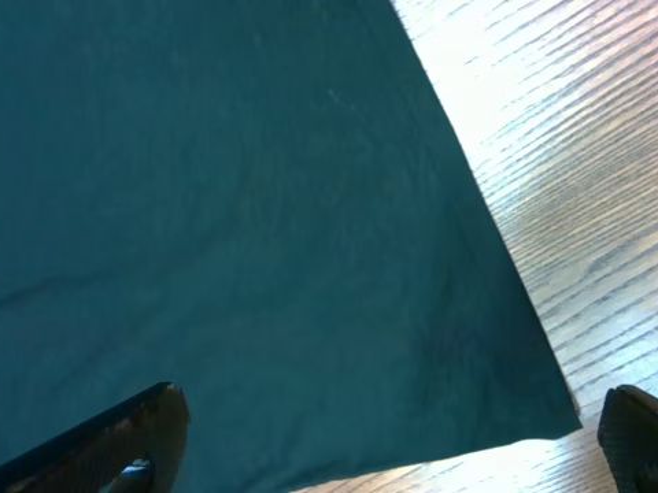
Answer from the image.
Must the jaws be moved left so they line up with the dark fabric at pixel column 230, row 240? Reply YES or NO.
YES

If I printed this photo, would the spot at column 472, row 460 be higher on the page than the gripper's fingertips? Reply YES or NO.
NO.

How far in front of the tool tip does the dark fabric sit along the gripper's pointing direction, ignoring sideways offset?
Along the gripper's pointing direction, the dark fabric lies ahead of the fingertips by 20.6 centimeters.

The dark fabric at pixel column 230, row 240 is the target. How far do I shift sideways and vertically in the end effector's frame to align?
The in-plane displacement from the gripper axis to the dark fabric at pixel column 230, row 240 amounts to 11.3 centimeters to the left and 5.3 centimeters down.

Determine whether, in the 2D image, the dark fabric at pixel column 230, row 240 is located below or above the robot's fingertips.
The dark fabric at pixel column 230, row 240 appears above the robot's fingertips in the 2D image.

